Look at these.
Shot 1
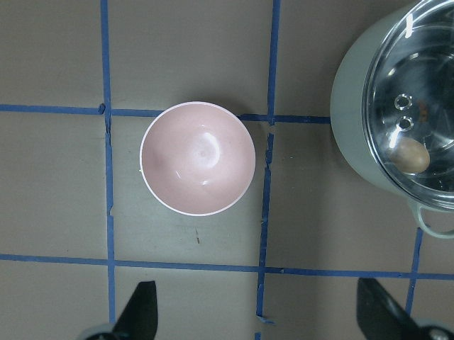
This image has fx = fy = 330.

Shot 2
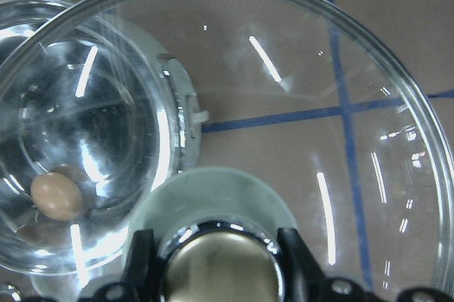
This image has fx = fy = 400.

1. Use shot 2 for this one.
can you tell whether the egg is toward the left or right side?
left
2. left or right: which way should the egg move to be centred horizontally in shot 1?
left
